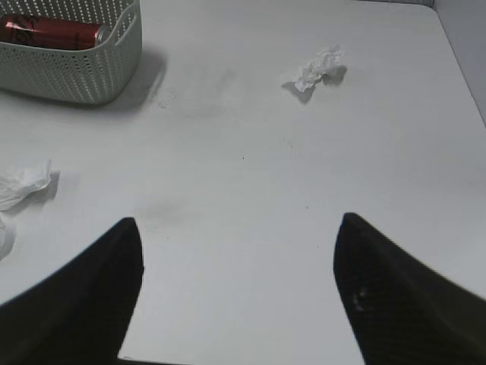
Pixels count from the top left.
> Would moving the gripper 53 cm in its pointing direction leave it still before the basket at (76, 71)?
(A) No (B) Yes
(A) No
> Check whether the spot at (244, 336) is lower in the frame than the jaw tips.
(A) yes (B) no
(A) yes
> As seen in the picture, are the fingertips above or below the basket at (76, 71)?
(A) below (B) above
(A) below
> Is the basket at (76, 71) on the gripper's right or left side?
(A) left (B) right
(A) left
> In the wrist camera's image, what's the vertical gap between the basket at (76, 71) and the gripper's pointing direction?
up by 0.1 cm
